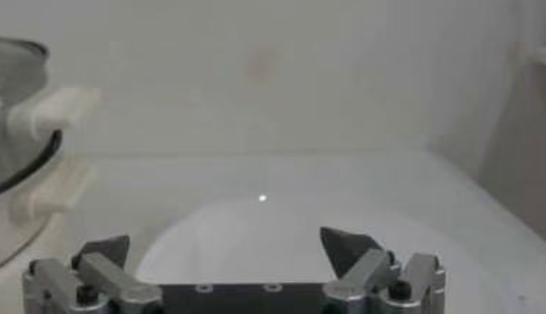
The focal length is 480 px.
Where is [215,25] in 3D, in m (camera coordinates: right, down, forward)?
(-0.082, -0.186, 0.658)

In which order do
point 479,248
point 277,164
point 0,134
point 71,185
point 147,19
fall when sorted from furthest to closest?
point 277,164 → point 147,19 → point 479,248 → point 71,185 → point 0,134

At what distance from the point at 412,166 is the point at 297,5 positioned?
28.5 centimetres

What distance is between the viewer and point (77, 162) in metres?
0.38

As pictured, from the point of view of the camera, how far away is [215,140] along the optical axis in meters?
0.72

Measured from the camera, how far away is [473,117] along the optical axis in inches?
30.26

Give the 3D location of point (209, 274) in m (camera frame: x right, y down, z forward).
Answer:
(-0.062, 0.113, 0.460)

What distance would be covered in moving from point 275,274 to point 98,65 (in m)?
0.40

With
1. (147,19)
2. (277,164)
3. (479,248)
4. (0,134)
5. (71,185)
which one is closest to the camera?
(0,134)

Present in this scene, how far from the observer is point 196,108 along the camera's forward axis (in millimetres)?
700

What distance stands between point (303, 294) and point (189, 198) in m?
0.46

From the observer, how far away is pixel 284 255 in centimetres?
49.4

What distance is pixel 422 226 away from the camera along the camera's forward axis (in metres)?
0.53

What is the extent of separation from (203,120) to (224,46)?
11.4cm

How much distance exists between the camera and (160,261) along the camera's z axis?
461mm

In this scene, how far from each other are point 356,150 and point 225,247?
1.089ft

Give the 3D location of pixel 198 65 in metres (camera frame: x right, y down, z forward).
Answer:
(-0.110, -0.133, 0.676)

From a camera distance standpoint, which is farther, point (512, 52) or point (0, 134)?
point (512, 52)

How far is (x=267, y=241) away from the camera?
51.4cm

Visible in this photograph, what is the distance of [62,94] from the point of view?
0.35 m

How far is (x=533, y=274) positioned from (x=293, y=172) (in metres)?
0.30

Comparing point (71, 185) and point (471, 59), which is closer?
point (71, 185)

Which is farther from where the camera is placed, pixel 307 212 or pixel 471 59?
pixel 471 59
